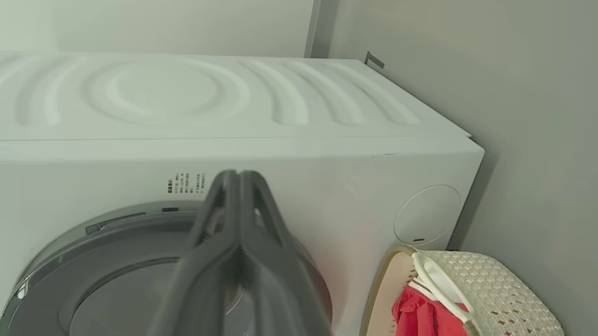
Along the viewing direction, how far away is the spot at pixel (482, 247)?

About 67.5 centimeters

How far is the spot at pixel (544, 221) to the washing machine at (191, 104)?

About 49.2 centimeters

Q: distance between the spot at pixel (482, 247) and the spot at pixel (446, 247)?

About 5.1 centimeters

